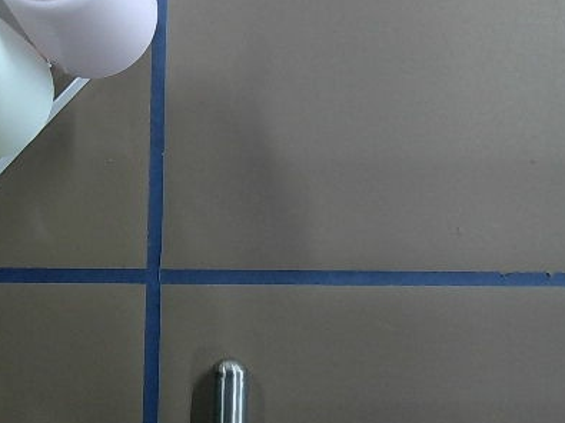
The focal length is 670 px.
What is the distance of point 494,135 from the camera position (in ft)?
1.54

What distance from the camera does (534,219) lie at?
46.2 centimetres

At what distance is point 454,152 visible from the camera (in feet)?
1.53

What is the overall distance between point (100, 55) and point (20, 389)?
0.22 meters

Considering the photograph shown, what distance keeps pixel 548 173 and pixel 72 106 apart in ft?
1.08

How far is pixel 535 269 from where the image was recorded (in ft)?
1.50

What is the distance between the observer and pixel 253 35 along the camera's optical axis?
46.8cm

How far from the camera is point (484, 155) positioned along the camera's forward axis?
18.39 inches

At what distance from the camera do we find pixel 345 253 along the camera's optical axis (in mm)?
447

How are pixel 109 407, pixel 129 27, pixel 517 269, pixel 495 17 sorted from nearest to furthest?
pixel 129 27 → pixel 109 407 → pixel 517 269 → pixel 495 17

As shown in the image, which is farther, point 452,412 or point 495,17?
point 495,17

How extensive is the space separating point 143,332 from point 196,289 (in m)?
0.04

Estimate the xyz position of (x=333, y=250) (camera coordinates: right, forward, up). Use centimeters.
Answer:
(3.4, 44.7, -2.6)

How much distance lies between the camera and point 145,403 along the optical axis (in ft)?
1.37

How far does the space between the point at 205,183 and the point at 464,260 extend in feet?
0.59

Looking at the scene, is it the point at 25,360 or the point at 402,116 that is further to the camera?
the point at 402,116

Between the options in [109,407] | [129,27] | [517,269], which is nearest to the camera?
[129,27]

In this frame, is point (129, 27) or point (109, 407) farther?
point (109, 407)

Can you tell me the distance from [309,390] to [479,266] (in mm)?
141

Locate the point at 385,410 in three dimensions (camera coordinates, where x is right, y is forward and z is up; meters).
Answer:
(0.067, 0.432, -0.130)

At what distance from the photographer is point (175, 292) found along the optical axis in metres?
0.43

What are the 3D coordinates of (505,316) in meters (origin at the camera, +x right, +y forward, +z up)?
(0.148, 0.449, -0.070)

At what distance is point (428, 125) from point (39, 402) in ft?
1.04
